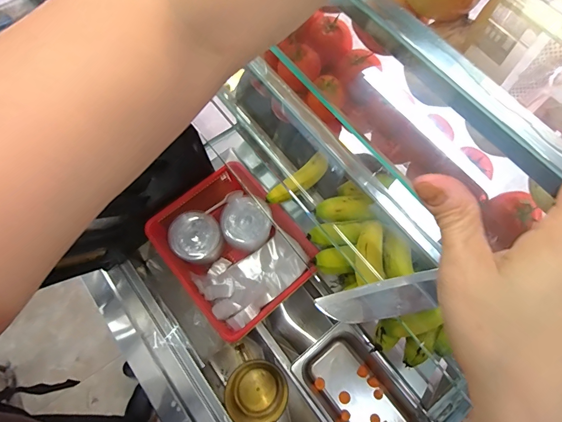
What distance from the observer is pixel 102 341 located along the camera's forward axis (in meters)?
1.700

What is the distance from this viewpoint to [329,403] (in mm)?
860

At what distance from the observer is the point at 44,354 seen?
66.16 inches

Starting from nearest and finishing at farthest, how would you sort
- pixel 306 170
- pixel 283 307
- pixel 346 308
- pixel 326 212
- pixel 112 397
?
pixel 346 308
pixel 326 212
pixel 306 170
pixel 283 307
pixel 112 397

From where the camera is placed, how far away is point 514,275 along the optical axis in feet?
0.452

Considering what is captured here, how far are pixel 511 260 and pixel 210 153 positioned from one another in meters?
0.953

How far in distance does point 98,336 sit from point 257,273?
1226 mm

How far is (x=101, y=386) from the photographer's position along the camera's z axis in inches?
63.85

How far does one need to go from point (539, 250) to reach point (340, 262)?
355 mm

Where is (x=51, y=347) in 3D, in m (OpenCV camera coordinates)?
(-1.044, 0.620, 1.691)

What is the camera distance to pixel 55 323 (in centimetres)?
171.0

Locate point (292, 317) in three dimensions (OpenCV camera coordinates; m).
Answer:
(0.036, 0.319, 1.070)

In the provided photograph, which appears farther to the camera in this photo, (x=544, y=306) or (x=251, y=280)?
(x=251, y=280)

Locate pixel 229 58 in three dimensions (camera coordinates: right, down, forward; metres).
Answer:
(-0.028, -0.083, 0.196)

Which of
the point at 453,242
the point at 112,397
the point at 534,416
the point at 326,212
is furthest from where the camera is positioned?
the point at 112,397

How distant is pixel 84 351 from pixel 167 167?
1.357 metres

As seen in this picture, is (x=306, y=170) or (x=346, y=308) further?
(x=306, y=170)

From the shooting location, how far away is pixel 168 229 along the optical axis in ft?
2.876

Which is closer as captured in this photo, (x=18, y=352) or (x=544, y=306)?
(x=544, y=306)

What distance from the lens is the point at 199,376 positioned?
0.831m

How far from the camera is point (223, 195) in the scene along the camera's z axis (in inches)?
37.40

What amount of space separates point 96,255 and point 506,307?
86.0 centimetres

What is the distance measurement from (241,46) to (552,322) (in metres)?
0.192
